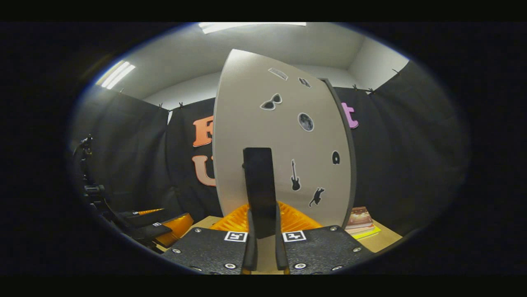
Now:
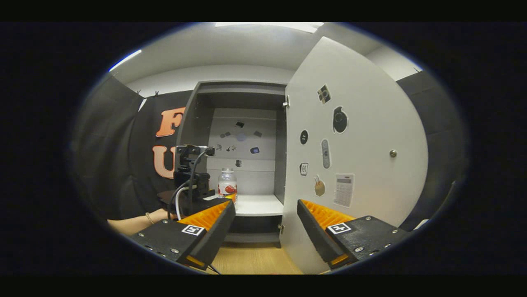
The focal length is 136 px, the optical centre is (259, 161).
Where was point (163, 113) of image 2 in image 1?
[195, 123]
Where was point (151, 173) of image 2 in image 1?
[194, 183]
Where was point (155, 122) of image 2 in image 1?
[188, 133]
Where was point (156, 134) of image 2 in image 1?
[193, 144]
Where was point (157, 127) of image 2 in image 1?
[192, 137]
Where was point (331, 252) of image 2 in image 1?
on the gripper
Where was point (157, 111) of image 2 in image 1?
[187, 122]
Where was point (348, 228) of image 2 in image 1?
on the gripper
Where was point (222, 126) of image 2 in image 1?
hidden
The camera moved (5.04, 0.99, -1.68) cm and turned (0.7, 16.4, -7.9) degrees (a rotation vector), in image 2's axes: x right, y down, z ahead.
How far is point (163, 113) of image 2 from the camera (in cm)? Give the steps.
In image 1: (195, 123)
Lens distortion: too large to triangulate
Depth ≈ 91.6 cm
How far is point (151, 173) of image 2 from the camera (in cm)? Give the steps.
In image 1: (194, 183)
Lens distortion: too large to triangulate
Depth ≈ 89.3 cm
